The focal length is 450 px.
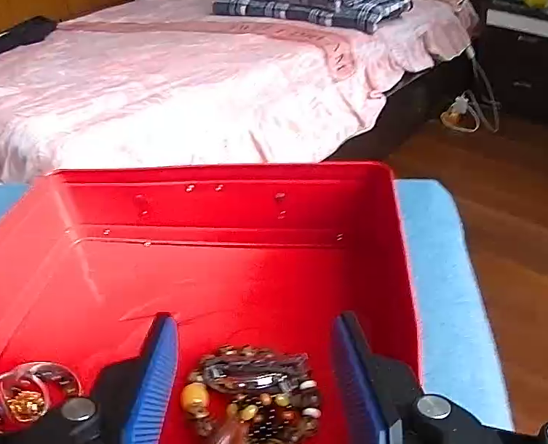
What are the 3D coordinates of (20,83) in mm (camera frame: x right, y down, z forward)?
(-644, -353, 972)

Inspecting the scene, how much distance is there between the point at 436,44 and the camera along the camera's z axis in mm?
1492

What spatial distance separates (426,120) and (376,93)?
539 millimetres

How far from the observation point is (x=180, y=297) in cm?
28.7

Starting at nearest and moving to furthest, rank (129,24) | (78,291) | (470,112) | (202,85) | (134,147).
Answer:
(78,291) → (134,147) → (202,85) → (129,24) → (470,112)

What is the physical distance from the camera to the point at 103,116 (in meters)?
0.711

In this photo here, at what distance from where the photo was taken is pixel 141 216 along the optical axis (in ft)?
1.054

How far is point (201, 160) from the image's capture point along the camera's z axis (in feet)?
2.661

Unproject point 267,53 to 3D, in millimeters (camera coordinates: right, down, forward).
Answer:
(-13, -390, 985)

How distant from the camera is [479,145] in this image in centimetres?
150.4

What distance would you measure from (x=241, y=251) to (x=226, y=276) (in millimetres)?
26

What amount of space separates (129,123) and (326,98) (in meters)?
0.535

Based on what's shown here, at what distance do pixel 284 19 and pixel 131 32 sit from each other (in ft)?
1.676

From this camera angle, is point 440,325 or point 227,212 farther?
point 227,212

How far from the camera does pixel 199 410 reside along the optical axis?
20.5 cm

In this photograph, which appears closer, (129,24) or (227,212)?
(227,212)

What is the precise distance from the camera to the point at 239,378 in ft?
0.691

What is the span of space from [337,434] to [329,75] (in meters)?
0.982

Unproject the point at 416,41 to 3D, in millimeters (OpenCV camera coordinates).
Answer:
(493, -611, 1387)

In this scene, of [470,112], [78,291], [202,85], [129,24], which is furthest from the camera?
[470,112]

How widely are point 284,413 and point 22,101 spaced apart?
907 millimetres

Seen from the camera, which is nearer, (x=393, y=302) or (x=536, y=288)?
(x=393, y=302)

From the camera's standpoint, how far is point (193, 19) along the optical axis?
1.428 metres
